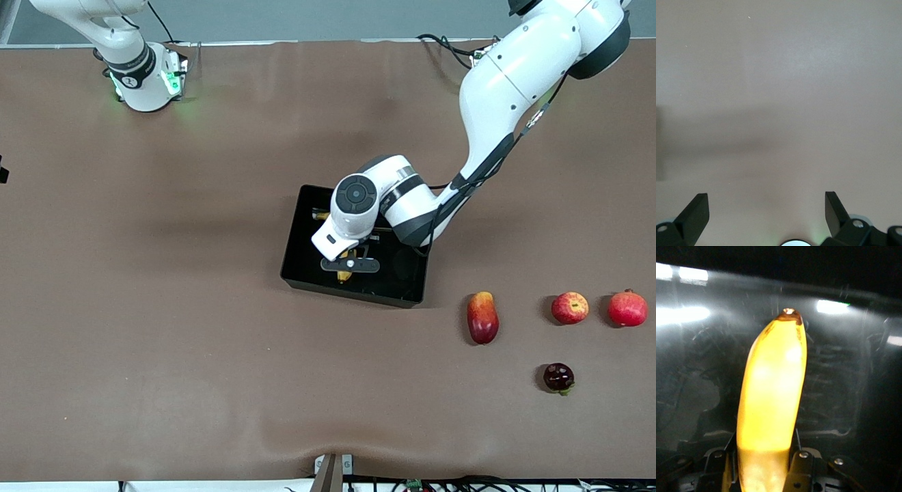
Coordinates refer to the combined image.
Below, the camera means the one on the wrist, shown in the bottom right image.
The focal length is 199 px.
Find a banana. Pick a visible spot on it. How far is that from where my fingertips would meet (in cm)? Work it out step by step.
Where the fingertips would meet: pixel (766, 446), depth ≈ 16.4 cm
Banana: pixel (772, 400), depth ≈ 11.0 cm
Ahead = object depth - fingertip depth = 11.0 - 16.4 = -5.4 cm
Right of the fingertips ≈ 0.7 cm
Down from the fingertips ≈ -4.6 cm
Straight-line distance = sqrt(ahead^2 + right^2 + down^2) = sqrt((-5.4)^2 + 0.7^2 + (-4.6)^2) = 7.1 cm
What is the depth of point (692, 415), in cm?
16.8
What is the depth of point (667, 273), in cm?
14.2
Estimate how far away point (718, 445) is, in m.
0.175
